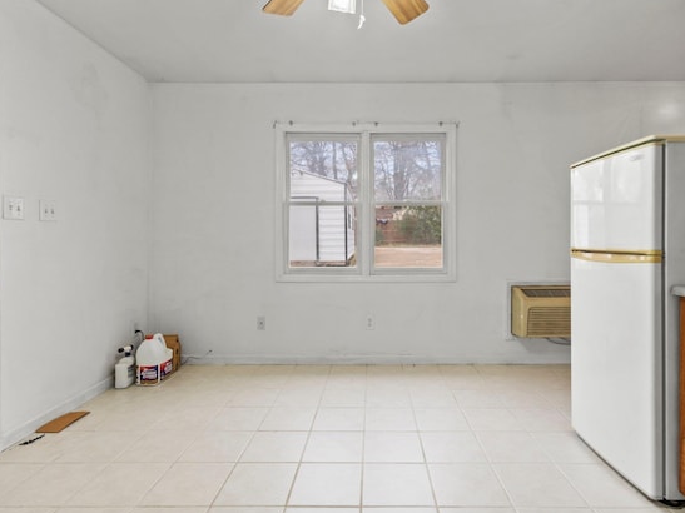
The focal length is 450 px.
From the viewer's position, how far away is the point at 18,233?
2.59 meters

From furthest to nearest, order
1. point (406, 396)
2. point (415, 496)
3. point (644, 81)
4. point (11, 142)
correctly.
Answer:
point (644, 81) > point (406, 396) > point (11, 142) > point (415, 496)

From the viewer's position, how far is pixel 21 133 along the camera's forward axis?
2.61m

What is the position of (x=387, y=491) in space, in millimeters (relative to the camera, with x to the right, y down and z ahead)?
(200, 1029, 1975)

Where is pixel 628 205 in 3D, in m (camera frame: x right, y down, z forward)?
(1.25, -0.22, 1.91)

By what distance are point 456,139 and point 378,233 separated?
1.07 meters

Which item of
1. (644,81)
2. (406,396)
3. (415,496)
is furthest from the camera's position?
(644,81)

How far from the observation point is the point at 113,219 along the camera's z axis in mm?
3533

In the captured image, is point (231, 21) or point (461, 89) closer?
point (231, 21)

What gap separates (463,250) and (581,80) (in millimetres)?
1770

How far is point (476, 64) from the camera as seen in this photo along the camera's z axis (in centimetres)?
350

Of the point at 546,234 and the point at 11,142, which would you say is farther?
the point at 546,234

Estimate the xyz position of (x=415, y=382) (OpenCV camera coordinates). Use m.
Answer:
(0.57, 0.98, 3.48)

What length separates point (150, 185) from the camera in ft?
13.3

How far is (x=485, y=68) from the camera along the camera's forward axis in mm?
3574

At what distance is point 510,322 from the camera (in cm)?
390

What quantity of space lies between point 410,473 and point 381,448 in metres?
0.29

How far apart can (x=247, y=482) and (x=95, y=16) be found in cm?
288

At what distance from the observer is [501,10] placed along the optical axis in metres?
2.68

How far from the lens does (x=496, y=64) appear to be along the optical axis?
350cm

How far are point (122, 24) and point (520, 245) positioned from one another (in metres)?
3.42

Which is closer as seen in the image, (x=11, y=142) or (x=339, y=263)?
(x=11, y=142)

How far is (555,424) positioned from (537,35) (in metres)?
2.52
